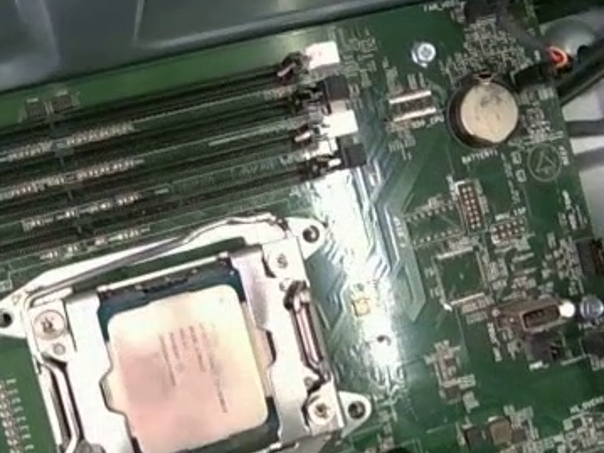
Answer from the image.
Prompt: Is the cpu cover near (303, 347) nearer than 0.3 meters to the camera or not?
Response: Yes

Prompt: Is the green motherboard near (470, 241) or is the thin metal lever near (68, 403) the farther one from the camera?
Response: green motherboard

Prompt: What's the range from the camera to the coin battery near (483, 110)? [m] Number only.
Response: 0.22

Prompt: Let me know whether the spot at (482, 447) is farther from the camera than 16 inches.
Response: No

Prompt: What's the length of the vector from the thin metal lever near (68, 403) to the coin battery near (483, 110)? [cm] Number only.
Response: 16

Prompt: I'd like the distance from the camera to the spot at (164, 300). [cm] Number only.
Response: 19

